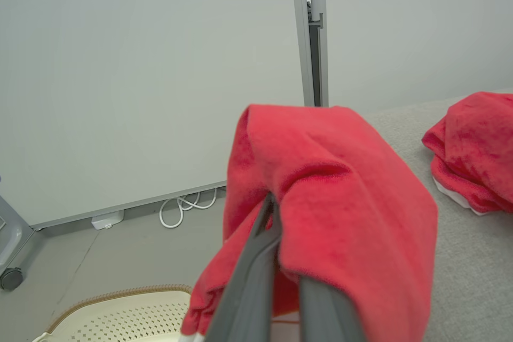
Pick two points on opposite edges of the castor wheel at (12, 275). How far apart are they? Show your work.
True size ≈ 6.8 cm
Endpoints: (2, 289), (19, 268)
Size in the image = √((19 - 2)² + (289 - 268)²) = 27 px
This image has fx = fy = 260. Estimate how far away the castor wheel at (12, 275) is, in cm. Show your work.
Distance = focal length · true size / size in the image = 260 · 6.8 / 27 = 65.5 cm
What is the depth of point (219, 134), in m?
0.759
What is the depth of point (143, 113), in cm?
68.3
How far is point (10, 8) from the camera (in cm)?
50.0
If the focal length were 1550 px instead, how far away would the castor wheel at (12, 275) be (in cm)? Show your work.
Distance = focal length · true size / size in the image = 1550 · 6.8 / 27 = 390.4 cm
